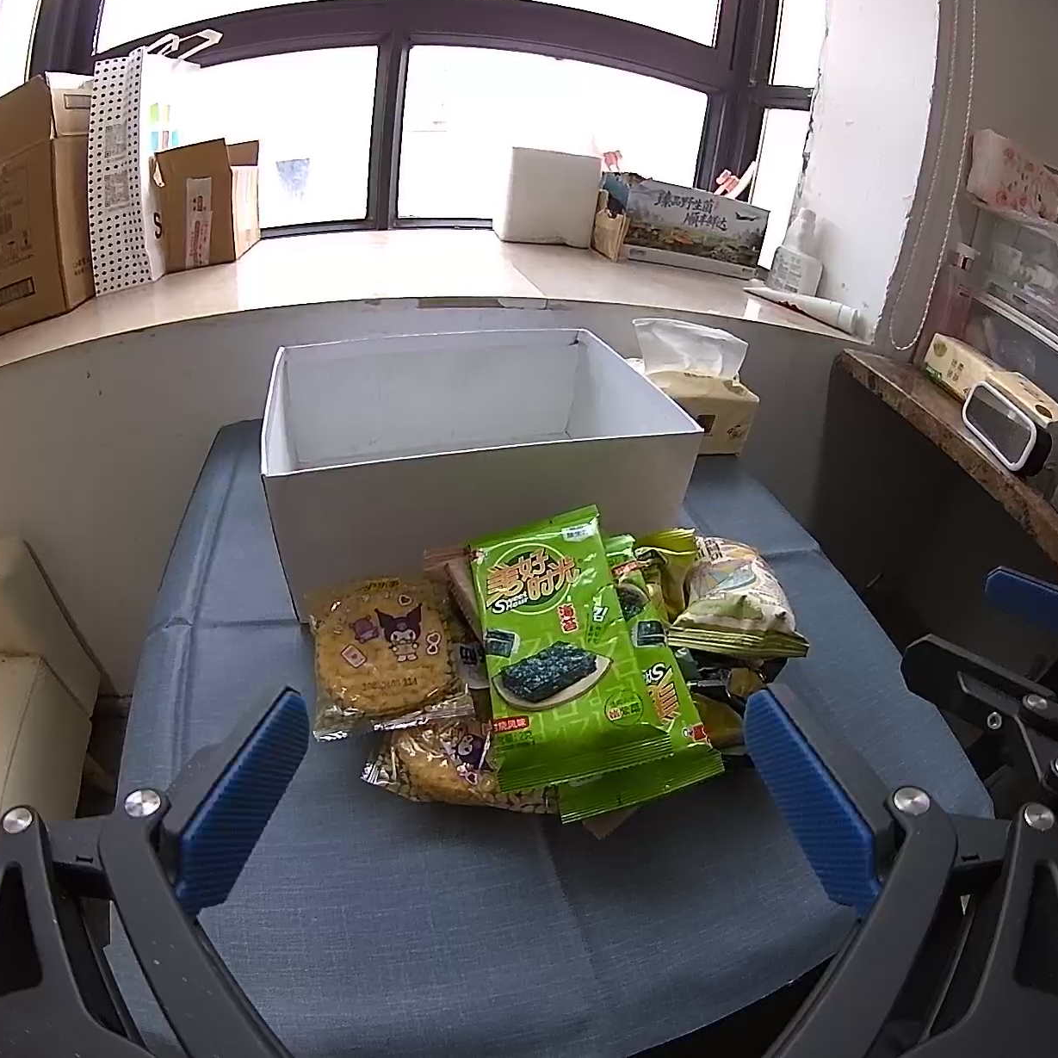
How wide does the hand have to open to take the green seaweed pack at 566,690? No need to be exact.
0.07 m
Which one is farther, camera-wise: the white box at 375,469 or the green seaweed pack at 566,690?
the white box
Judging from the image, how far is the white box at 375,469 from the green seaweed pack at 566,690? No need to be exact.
0.15 m
